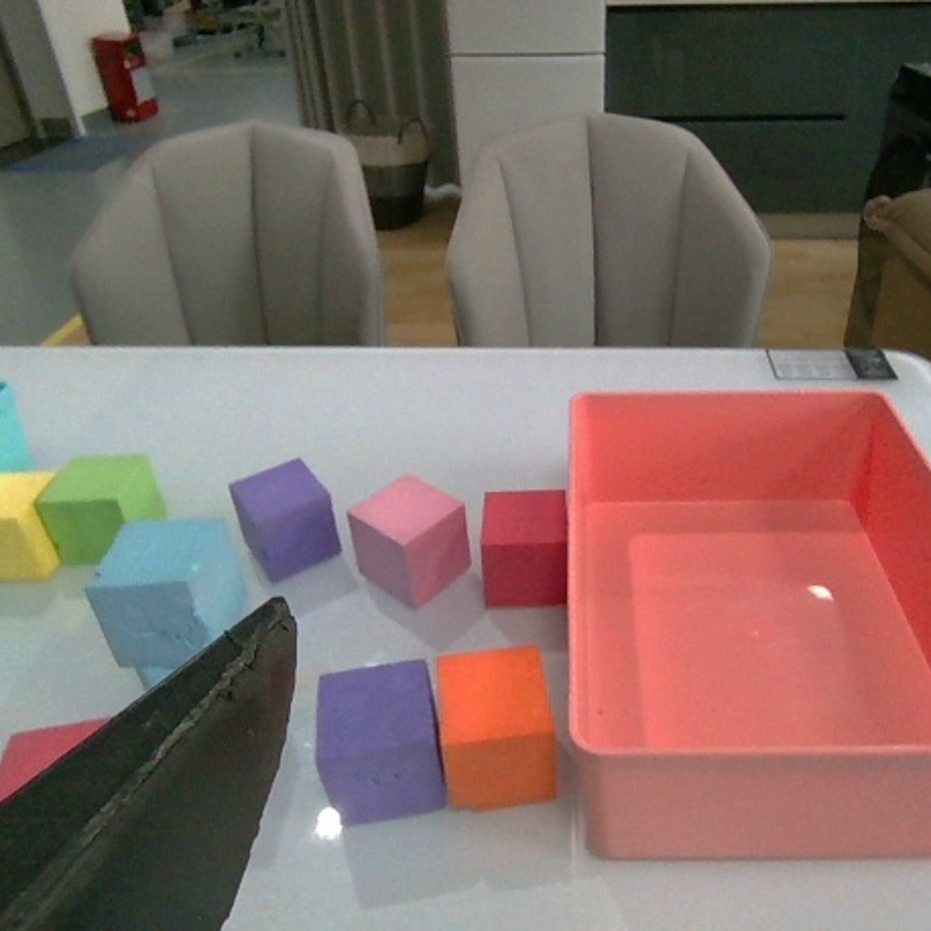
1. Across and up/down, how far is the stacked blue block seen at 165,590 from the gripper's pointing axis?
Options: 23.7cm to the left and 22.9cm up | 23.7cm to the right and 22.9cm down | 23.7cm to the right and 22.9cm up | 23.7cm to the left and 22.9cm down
23.7cm to the left and 22.9cm down
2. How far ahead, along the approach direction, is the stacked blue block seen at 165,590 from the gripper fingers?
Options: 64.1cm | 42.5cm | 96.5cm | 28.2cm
28.2cm
